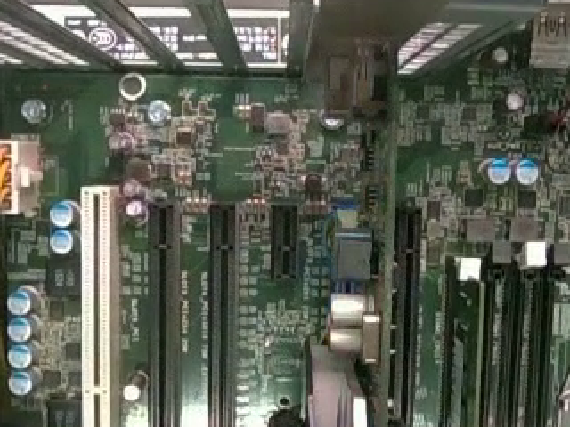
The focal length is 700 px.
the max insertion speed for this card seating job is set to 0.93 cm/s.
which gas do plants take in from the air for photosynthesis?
carbon dioxide
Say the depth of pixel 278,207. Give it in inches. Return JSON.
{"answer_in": 9.1}
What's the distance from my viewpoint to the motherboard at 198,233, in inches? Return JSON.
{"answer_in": 9.4}
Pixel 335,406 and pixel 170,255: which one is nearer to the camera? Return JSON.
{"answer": "pixel 335,406"}
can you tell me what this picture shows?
it's a view looking down at a green computer circuit board with long black slots, one white slot, blue-topped capacitors and a card standing upright in the middle.
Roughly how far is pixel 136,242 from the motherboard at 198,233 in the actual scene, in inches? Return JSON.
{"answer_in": 0.8}
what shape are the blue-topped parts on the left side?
they look round from above, like little cylinders.
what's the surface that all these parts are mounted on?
a green circuit board
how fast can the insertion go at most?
it can go up to 0.93 cm/s.
